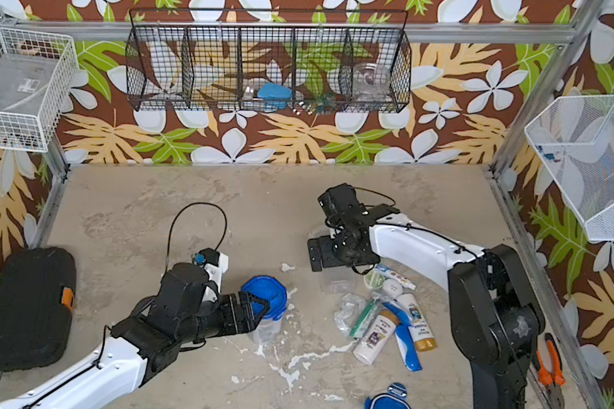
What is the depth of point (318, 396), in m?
0.86
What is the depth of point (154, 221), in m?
1.12
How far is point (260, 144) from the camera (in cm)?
122.5
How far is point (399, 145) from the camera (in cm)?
122.1
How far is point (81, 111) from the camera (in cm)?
113.2
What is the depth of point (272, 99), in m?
0.95
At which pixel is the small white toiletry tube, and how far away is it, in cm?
(375, 338), 90.5 cm
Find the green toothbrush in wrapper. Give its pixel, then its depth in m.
(370, 305), 0.946 m
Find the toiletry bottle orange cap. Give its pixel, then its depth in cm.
(407, 304), 95.2 cm
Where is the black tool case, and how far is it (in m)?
(32, 305), 0.901 m
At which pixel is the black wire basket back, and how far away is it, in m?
(241, 61), 0.988 m
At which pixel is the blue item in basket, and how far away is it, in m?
(274, 95), 0.960 m
